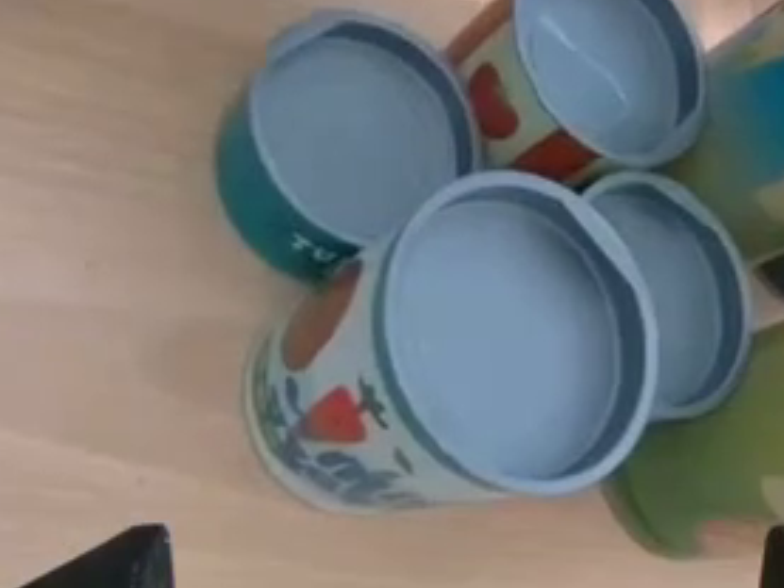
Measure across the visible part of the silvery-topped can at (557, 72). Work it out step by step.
True span ≈ 6.5 cm
Endpoints: (473, 105), (689, 21)
Span in the image = √((689 - 473)² + (105 - 21)²) = 232 px
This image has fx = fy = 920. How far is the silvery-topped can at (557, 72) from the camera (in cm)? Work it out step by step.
Distance from the camera = focal length × true span / span in the image = 920 × 6.5 / 232 = 25.8 cm
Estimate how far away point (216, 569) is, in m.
0.228
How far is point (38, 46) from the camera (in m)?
0.229
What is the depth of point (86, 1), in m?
0.237
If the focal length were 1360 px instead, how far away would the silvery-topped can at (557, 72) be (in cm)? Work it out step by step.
Distance from the camera = focal length × true span / span in the image = 1360 × 6.5 / 232 = 38.1 cm
